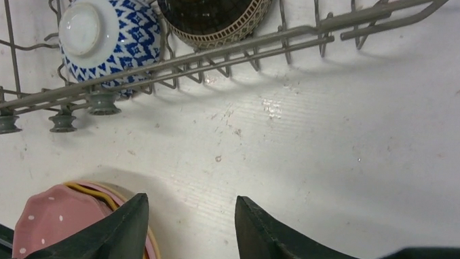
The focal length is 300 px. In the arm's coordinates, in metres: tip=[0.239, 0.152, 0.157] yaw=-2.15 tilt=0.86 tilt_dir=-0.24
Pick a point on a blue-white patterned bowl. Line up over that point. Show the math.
Blue-white patterned bowl: pixel (109, 28)
Where the gripper would land: (249, 170)
Error right in the image: about -0.123 m
Error up in the image: about 0.133 m
Image right, in the arm's axes = (cos(yaw), sin(yaw)) = (cos(-2.15), sin(-2.15)) = (-0.547, -0.837)
Image up, in the arm's axes = (-sin(yaw), cos(yaw)) = (0.837, -0.547)
Move = error right * image right + error up * image up = -0.123 * (-0.547, -0.837) + 0.133 * (0.837, -0.547) = (0.179, 0.030) m
New position = tip + move = (0.239, 0.152) + (0.179, 0.030) = (0.418, 0.182) m
Length of the move = sqrt(0.179^2 + 0.030^2) = 0.181 m
Lined up already (within 0.02 m)? 0.181 >= 0.02, so no
